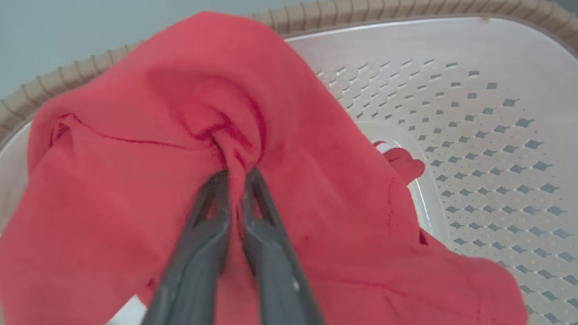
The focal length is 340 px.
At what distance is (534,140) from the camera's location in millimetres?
207

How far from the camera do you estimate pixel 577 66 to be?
0.589ft

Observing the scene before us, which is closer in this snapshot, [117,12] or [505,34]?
[505,34]

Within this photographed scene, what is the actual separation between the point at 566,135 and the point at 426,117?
0.282 ft

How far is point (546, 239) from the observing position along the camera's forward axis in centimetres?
21.2

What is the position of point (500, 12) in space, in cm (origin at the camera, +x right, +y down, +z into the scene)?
(10.5, -7.5, 18.0)

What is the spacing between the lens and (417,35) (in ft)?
0.638

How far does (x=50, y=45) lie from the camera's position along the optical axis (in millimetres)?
281

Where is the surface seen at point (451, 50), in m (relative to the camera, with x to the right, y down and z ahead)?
(0.092, -0.064, 0.205)

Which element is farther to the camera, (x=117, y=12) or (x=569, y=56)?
(x=117, y=12)

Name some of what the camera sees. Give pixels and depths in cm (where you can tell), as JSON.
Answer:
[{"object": "basket", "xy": [446, 2], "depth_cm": 17.6}, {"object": "red garment", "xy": [115, 205]}]

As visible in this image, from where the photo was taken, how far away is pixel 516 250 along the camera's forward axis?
0.758ft

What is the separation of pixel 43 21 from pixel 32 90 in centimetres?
21.7

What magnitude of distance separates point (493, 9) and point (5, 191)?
25.1 cm

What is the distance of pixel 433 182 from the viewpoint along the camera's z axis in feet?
0.943

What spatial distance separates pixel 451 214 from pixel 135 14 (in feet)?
1.065

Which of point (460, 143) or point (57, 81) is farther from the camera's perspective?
point (460, 143)

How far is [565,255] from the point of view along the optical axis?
203mm
